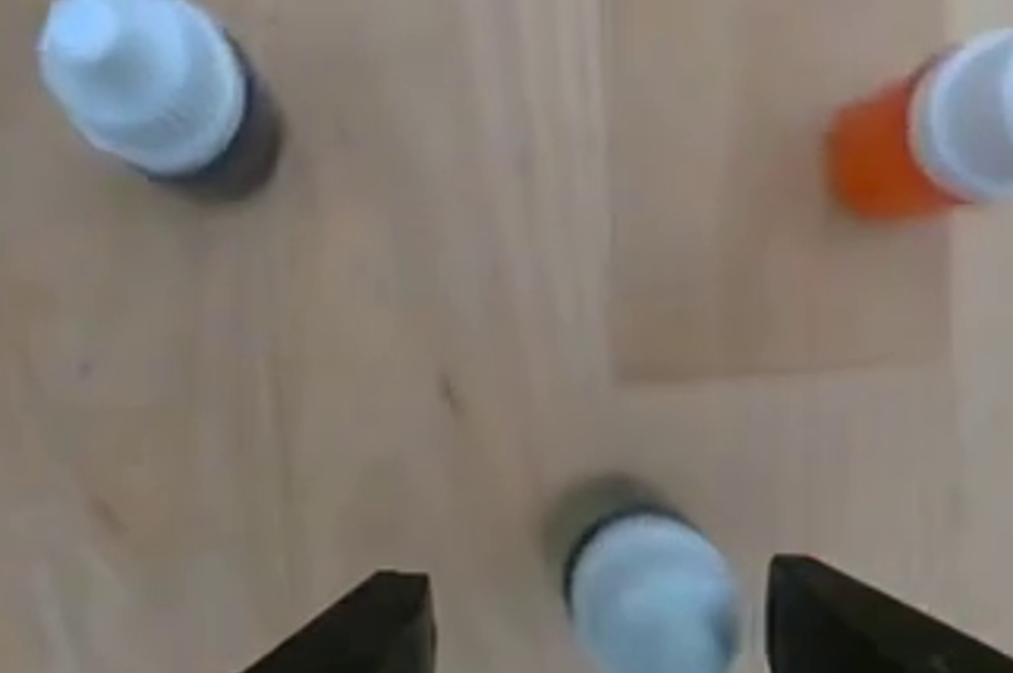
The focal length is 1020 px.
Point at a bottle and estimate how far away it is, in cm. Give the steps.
Location: (155, 83)
Edge pixels: (124, 158), (206, 9)
Size in the image = sqrt((206 - 124)^2 + (158 - 9)^2) = 170 px
Real size ≈ 1.7 cm
Depth = focal length * real size / size in the image = 1020 * 1.7 / 170 = 10.2 cm
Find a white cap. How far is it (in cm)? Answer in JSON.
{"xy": [649, 573], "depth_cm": 10.5}
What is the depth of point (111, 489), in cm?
13.9
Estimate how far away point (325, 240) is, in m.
0.138
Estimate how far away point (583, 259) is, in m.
0.140
